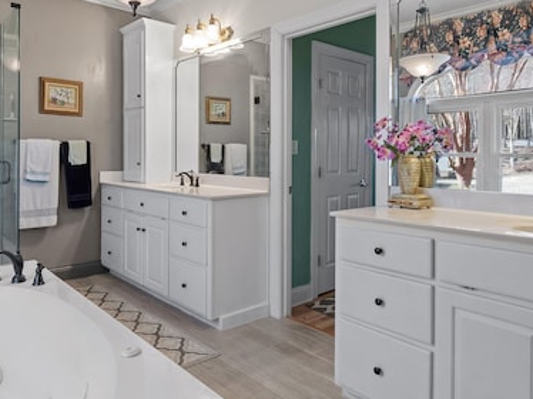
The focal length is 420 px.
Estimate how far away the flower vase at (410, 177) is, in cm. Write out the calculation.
Opposite edges: (408, 155), (408, 194)
Physical size ≈ 20.0 cm
Size in pixels = 194 - 155 = 39 px
Depth = focal length × physical size / size in pixels = 420 × 20.0 / 39 = 215.4 cm
